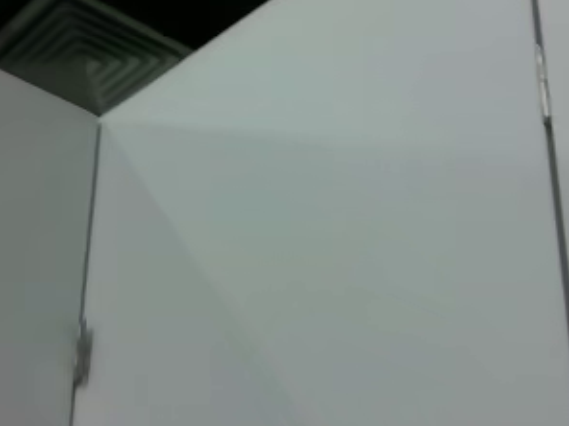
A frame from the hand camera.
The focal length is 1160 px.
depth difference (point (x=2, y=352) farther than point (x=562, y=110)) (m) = 0.205
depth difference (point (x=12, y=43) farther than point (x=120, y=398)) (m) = 2.579
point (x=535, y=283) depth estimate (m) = 0.564
